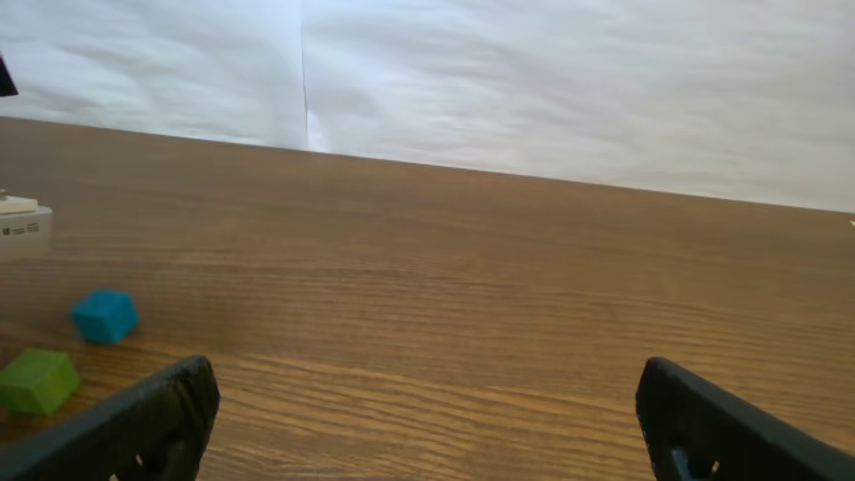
Operator: Checking: how far is the blue cube from my camera right now? (Unit: cm)
Robot: 30.6cm, roughly.
Operator: Sideways move to line up with the blue cube, please. (Unit: cm)
Robot: That's 22.9cm to the left.
